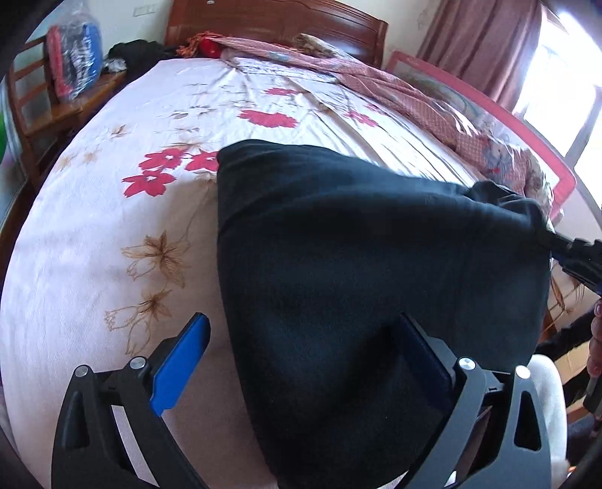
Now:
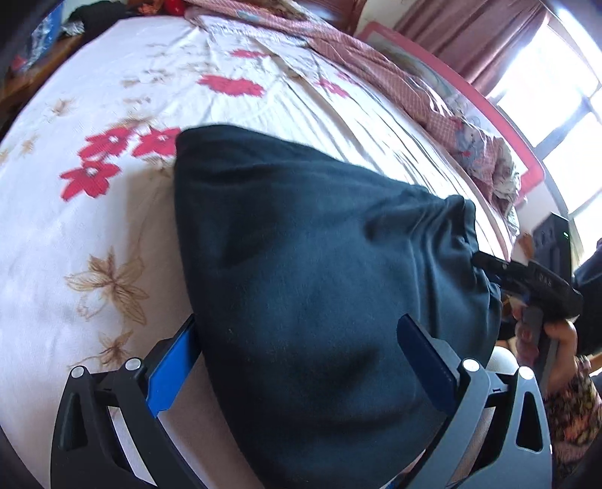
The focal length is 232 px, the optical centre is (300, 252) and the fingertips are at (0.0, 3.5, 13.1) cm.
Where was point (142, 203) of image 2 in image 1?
[193, 202]
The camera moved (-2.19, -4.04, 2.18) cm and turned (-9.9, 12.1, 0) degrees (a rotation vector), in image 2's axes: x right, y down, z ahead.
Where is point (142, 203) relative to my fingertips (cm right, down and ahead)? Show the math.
Match in image 1: (193, 202)
Lens distortion: significant, but it mostly cancels in the depth
Without the rotation = (193, 202) rotated by (9.9, -12.1, 0) degrees = (117, 147)
Parallax in y = 147 − 203 = -56 px
Pixels from centre = 147 − 252 = -105 px
Depth = (focal length × move down − pixels from centre × move ahead) ÷ parallax = (232 × (-4.04) − (-105) × 2.18) ÷ (-56) = (-937.28 − (-228.9)) ÷ (-56) = -708.38 ÷ (-56) = 12.6 cm
Right of the camera ≈ -10.6 cm
Down from the camera ≈ -3.3 cm
From the fingertips = (right, down, depth) − fingertips = (-10.6, -3.3, 12.6) − (0.0, 3.5, 13.1) = (-10.6, -6.8, -0.5) cm
Would closing now pinch that exact spot? no
